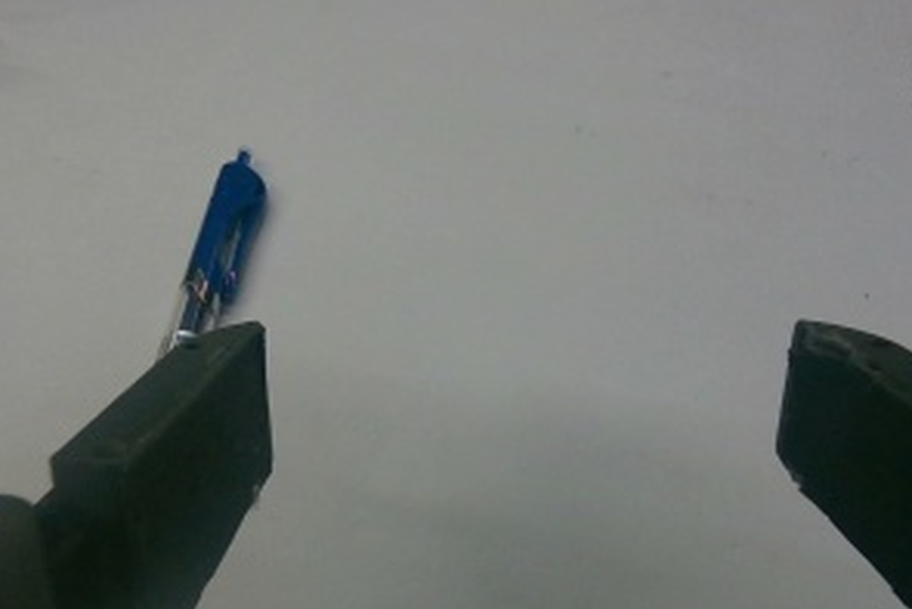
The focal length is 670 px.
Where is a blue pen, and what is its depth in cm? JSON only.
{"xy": [233, 217], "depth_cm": 19.9}
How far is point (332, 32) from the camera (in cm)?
27.3
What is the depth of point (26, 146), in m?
0.228
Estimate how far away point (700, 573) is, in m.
0.148
